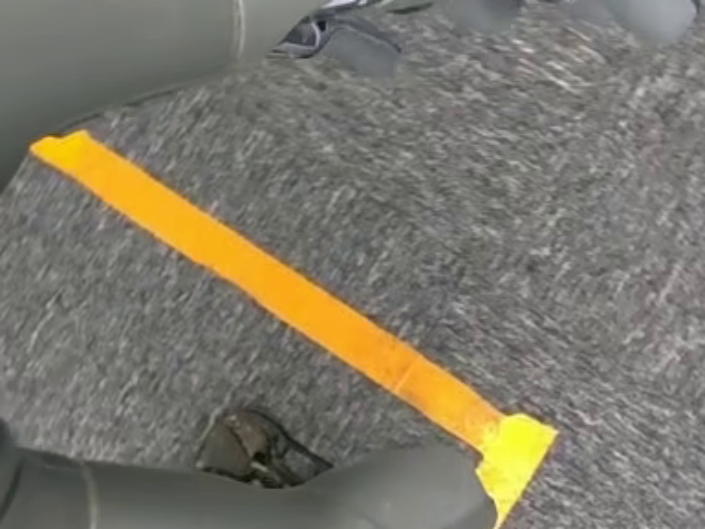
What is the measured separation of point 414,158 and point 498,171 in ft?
0.25

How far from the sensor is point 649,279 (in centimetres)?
68.1

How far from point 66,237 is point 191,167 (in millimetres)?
138

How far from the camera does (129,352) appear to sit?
79.4 cm

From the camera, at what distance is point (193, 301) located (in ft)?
2.56

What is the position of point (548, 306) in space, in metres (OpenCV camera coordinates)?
(0.179, 0.039, 0.706)

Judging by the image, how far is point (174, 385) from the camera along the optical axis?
0.79m

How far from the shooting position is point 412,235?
0.72 metres

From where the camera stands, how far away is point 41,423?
81.9 centimetres

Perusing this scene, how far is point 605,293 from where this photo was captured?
68.7cm

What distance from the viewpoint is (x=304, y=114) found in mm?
732

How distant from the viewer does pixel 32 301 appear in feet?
2.65

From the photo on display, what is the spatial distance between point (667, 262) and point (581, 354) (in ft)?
0.37

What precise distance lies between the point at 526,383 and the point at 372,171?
0.24 m

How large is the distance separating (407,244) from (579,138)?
0.18 metres

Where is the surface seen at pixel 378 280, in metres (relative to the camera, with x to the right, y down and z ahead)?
(0.026, 0.015, 0.741)

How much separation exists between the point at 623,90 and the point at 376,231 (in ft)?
0.85

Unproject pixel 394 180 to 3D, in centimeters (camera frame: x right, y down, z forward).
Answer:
(4.0, -7.7, 72.2)
